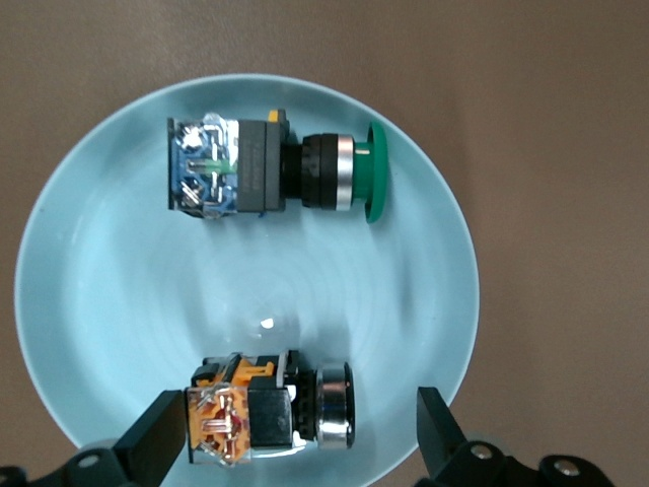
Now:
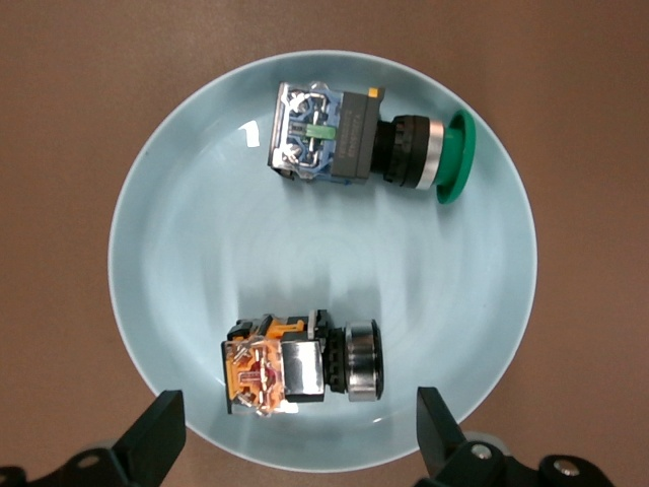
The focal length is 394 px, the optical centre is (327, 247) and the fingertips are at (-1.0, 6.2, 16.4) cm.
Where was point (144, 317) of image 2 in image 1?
[72, 374]
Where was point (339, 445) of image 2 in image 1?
[314, 484]
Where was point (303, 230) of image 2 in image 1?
[231, 266]
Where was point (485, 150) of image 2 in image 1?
[408, 159]
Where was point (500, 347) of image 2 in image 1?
[453, 361]
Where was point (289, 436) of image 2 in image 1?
[259, 482]
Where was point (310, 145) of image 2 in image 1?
[213, 181]
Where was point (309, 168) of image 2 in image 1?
[215, 207]
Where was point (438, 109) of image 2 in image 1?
[352, 121]
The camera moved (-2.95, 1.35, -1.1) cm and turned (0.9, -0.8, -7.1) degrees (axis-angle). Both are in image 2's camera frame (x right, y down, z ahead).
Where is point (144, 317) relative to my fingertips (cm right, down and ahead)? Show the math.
Match in image 1: (72, 374)
Lens distortion: small
With the camera's turn undone = (72, 374) rotated by (-0.9, 0.8, 7.1) degrees = (65, 348)
Disparity in x = 65 - 144 = -79 px
Pixels from centre = 65 - 327 = -262 px
Depth = (focal length * move right - pixels from centre * move ahead) / disparity = (394 * (-2.95) - (-262) * (-1.1)) / (-79) = (-1162.3 - 288.2) / (-79) = -1450.5 / (-79) = 18.4 cm
Right of the camera = (x - centre x) * depth / focal length = (144 - 327) * 18.4 / 394 = -8.5 cm
Down from the camera = (y - centre y) * depth / focal length = (317 - 247) * 18.4 / 394 = 3.3 cm
Offset = (right, down, depth) - fingertips = (-8.5, 3.3, 18.4) - (-1.0, 6.2, 16.4) = (-7.5, -2.9, 2.0) cm
Between the fingers? no
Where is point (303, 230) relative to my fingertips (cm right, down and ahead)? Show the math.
Match in image 1: (231, 266)
Lens distortion: small
With the camera's turn undone = (231, 266) rotated by (-0.9, 0.8, 7.1) degrees = (235, 260)
Disparity in x = 235 - 303 = -68 px
Pixels from centre = 235 - 327 = -92 px
Depth = (focal length * move right - pixels from centre * move ahead) / disparity = (394 * (-2.95) - (-92) * (-1.1)) / (-68) = (-1162.3 - 101.2) / (-68) = -1263.5 / (-68) = 18.6 cm
Right of the camera = (x - centre x) * depth / focal length = (303 - 327) * 18.6 / 394 = -1.1 cm
Down from the camera = (y - centre y) * depth / focal length = (230 - 247) * 18.6 / 394 = -0.8 cm
Offset = (right, down, depth) - fingertips = (-1.1, -0.8, 18.6) - (-1.0, 6.2, 16.4) = (-0.1, -7.0, 2.2) cm
Between the fingers? no
